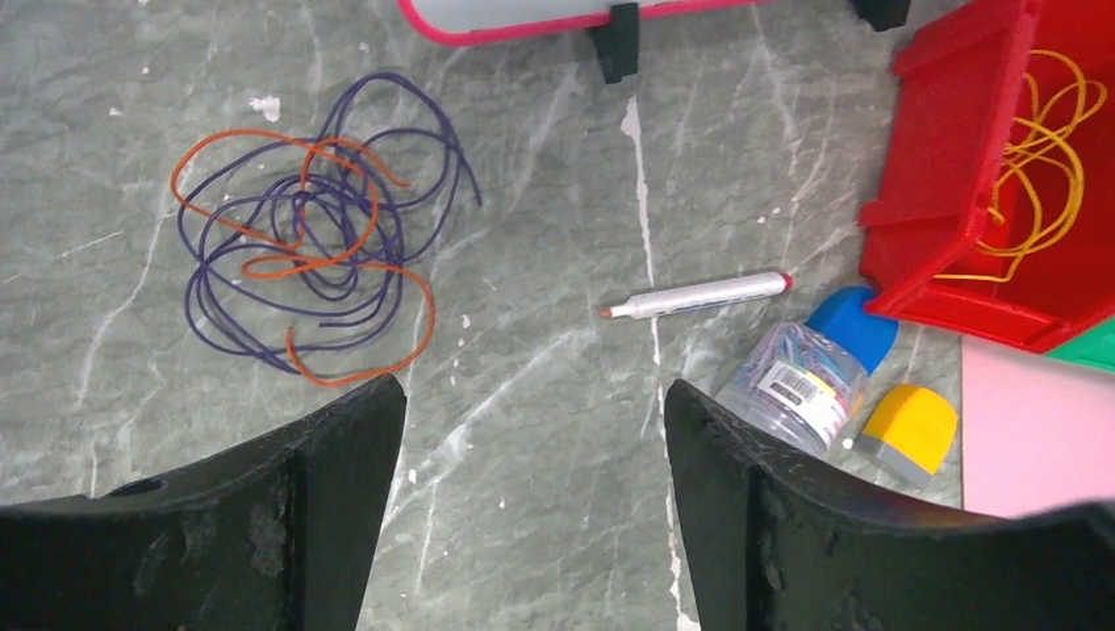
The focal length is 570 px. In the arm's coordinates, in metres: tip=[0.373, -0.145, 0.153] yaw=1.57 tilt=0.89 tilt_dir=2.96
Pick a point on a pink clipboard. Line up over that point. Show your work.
Pink clipboard: pixel (1039, 401)
Going straight down, the gripper lands at: (482, 347)
Gap right in the picture: about 0.363 m
Gap up in the picture: about -0.037 m
Picture right, in the arm's axes = (cos(yaw), sin(yaw)) = (cos(1.57), sin(1.57)) = (0.001, 1.000)
Picture up, in the arm's axes = (-sin(yaw), cos(yaw)) = (-1.000, 0.001)
Move = gap right * picture right + gap up * picture up = 0.363 * (0.001, 1.000) + (-0.037) * (-1.000, 0.001) = (0.037, 0.363) m
Target = tip + move = (0.373, -0.145) + (0.037, 0.363) = (0.410, 0.218) m
Distance to move = sqrt(0.037^2 + 0.363^2) = 0.365 m
Already lined up (within 0.02 m)? 0.365 >= 0.02, so no
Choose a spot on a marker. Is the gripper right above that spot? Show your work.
Marker: pixel (768, 283)
Going straight down, the gripper lands at: (482, 347)
Gap right in the picture: about 0.154 m
Gap up in the picture: about 0.035 m
Picture right, in the arm's axes = (cos(yaw), sin(yaw)) = (cos(1.57), sin(1.57)) = (0.001, 1.000)
Picture up, in the arm's axes = (-sin(yaw), cos(yaw)) = (-1.000, 0.001)
Move = gap right * picture right + gap up * picture up = 0.154 * (0.001, 1.000) + 0.035 * (-1.000, 0.001) = (-0.035, 0.154) m
Target = tip + move = (0.373, -0.145) + (-0.035, 0.154) = (0.338, 0.009) m
Distance to move = sqrt((-0.035)^2 + 0.154^2) = 0.158 m
Lined up (within 0.02 m)? 0.158 >= 0.02, so no
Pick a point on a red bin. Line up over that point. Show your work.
Red bin: pixel (961, 66)
Going straight down, the gripper lands at: (482, 347)
Gap right in the picture: about 0.236 m
Gap up in the picture: about 0.145 m
Picture right, in the arm's axes = (cos(yaw), sin(yaw)) = (cos(1.57), sin(1.57)) = (0.001, 1.000)
Picture up, in the arm's axes = (-sin(yaw), cos(yaw)) = (-1.000, 0.001)
Move = gap right * picture right + gap up * picture up = 0.236 * (0.001, 1.000) + 0.145 * (-1.000, 0.001) = (-0.145, 0.236) m
Target = tip + move = (0.373, -0.145) + (-0.145, 0.236) = (0.228, 0.091) m
Distance to move = sqrt((-0.145)^2 + 0.236^2) = 0.277 m
Already lined up (within 0.02 m)? 0.277 >= 0.02, so no
